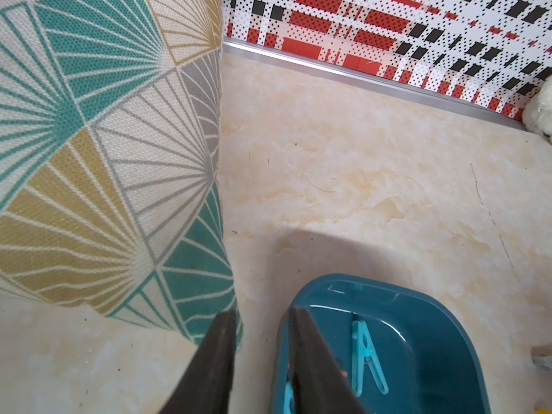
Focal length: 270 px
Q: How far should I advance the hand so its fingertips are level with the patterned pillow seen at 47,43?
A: ~9.3 cm
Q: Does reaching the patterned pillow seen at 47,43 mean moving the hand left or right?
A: left
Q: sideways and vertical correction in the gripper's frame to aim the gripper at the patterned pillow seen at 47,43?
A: left 11.2 cm and up 8.0 cm
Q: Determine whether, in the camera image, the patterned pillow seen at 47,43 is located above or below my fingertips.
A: above
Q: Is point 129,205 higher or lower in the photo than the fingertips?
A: higher
